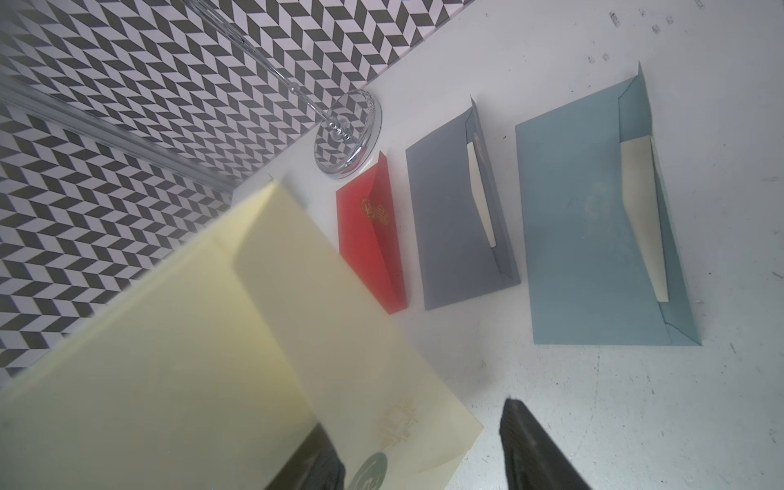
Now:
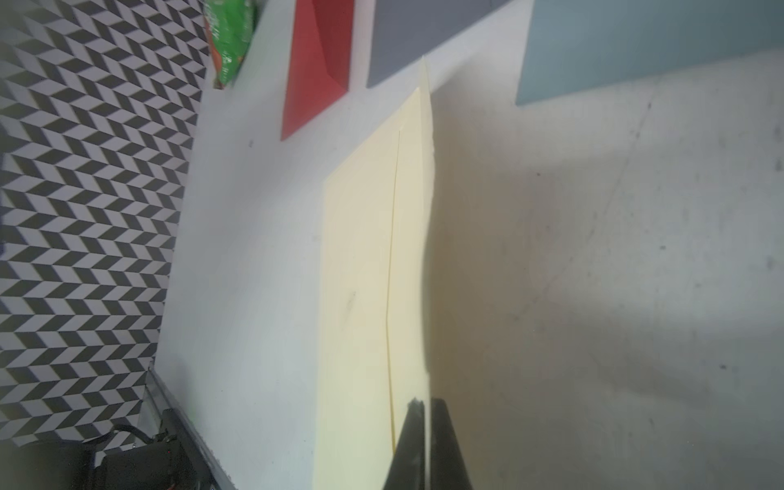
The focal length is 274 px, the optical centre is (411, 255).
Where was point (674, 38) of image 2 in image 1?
[594, 327]
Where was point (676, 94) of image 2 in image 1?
[602, 352]
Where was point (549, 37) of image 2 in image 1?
[538, 311]
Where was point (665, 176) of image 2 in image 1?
[609, 389]
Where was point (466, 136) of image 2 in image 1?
[506, 356]
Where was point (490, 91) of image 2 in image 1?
[513, 331]
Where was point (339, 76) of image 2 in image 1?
[398, 298]
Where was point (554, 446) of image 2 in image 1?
out of view
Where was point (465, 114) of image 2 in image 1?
[502, 342]
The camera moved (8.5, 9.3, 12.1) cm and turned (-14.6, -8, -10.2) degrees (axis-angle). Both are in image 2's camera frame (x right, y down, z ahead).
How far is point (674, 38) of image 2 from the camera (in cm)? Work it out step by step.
Match in image 1: (594, 327)
Lens distortion: small, but non-square pixels can throw off triangulation
Depth ≈ 8.8 cm
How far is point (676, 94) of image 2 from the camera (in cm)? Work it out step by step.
Match in image 1: (602, 352)
Lens distortion: small, but non-square pixels can throw off triangulation
Depth ≈ 8.7 cm
